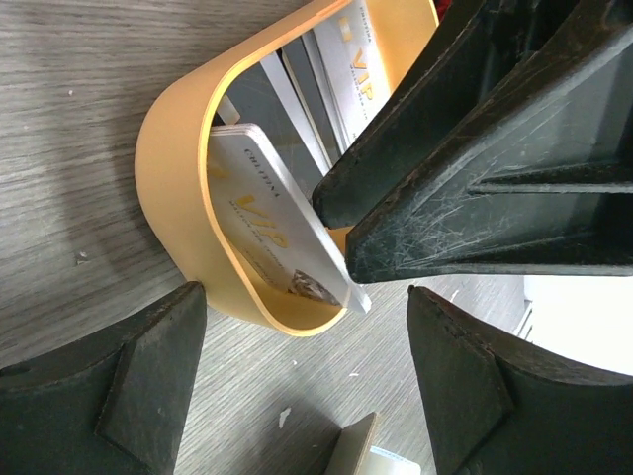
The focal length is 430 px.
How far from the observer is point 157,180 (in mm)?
126

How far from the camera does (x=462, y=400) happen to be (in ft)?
0.309

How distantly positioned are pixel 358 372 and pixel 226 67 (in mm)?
207

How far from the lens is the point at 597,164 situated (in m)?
0.110

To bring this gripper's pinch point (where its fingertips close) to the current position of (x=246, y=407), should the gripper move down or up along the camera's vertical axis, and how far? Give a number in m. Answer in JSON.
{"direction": "down", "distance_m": 0.059}

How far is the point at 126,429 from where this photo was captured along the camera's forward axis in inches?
3.33

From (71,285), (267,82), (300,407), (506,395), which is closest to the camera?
(506,395)

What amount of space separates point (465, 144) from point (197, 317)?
9.4 centimetres

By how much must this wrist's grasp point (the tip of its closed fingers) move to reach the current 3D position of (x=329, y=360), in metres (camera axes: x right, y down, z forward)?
(0.012, 0.052, 0.095)

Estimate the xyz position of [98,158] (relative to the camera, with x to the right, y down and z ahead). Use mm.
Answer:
(-70, -25, 135)

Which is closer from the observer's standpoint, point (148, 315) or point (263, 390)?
point (148, 315)

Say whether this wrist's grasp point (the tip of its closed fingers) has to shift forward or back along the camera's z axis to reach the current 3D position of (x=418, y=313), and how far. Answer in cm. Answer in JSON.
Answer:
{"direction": "back", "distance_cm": 1.9}

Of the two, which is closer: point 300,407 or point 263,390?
point 263,390

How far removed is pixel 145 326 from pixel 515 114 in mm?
96

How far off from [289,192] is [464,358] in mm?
66

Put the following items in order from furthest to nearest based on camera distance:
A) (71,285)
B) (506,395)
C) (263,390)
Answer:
(263,390)
(71,285)
(506,395)

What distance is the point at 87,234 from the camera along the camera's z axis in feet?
0.440

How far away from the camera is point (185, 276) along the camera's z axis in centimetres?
14.8

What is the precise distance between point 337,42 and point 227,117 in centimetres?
8.4

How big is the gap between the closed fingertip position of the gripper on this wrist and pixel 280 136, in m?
0.071

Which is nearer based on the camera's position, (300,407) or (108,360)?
(108,360)

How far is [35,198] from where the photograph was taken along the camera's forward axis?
0.122m

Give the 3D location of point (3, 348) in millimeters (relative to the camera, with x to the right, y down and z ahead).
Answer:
(-88, 31, 117)

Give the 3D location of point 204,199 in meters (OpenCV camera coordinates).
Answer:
(-0.030, -0.010, 0.113)

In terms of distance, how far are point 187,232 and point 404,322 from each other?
0.227 meters

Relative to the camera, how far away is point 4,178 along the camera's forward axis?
116mm

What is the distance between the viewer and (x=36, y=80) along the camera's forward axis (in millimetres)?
120
